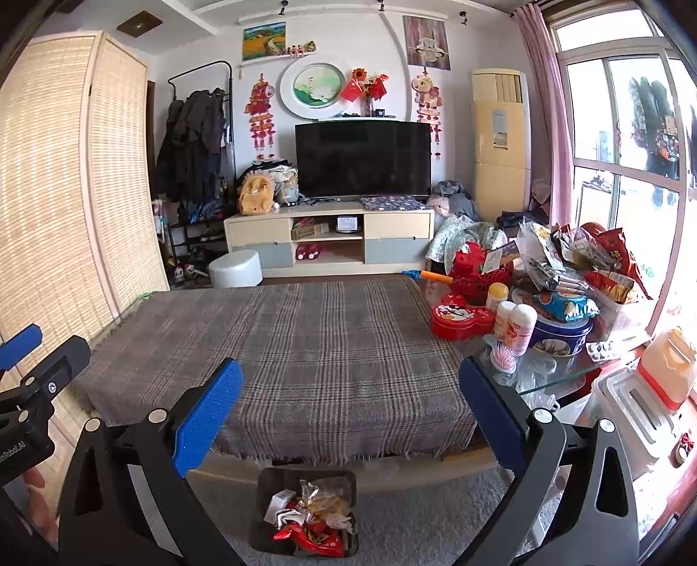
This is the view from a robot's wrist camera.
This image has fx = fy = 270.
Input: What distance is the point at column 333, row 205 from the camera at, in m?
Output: 1.915 meters
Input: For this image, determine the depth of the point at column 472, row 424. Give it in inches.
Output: 15.7 inches
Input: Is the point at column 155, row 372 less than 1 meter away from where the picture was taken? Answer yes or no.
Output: Yes
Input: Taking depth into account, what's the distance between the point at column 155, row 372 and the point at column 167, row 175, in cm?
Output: 207.9 centimeters
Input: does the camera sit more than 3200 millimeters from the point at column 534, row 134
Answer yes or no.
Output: No
